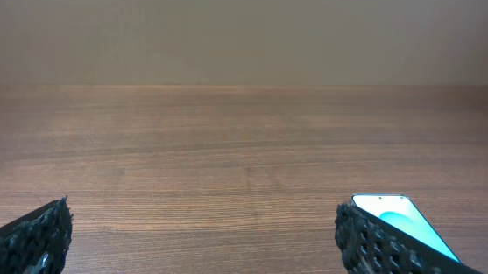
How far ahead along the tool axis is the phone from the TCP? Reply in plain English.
0.170 metres forward.
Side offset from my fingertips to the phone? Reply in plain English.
It's 0.207 metres to the right.
